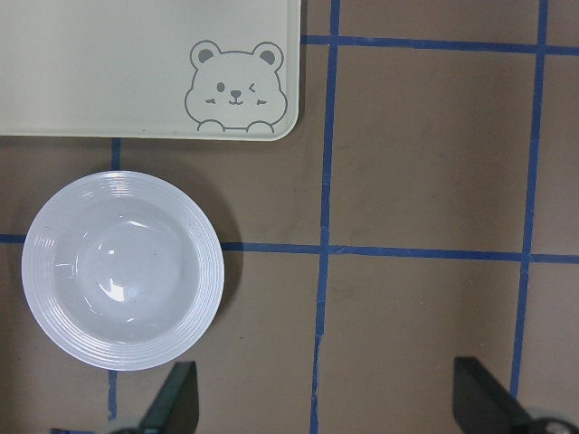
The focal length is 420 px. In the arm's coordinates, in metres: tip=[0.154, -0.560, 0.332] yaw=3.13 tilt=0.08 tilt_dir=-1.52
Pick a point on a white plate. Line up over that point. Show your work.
White plate: pixel (123, 258)
Where the gripper would land: (304, 262)
Gap right in the picture ≈ -0.211 m
Gap up in the picture ≈ 0.010 m
Picture right, in the arm's axes = (cos(yaw), sin(yaw)) = (cos(3.13), sin(3.13)) = (-1.000, 0.012)
Picture up, in the arm's axes = (-sin(yaw), cos(yaw)) = (-0.012, -1.000)
Move = gap right × picture right + gap up × picture up = -0.211 × (-1.000, 0.012) + 0.010 × (-0.012, -1.000) = (0.211, -0.013) m
Target = tip + move = (0.154, -0.560) + (0.211, -0.013) = (0.365, -0.573) m
Length of the move = √(0.211² + (-0.013)²) = 0.211 m
Lined up before moving (within 0.02 m)? 0.211 ≥ 0.02, so no
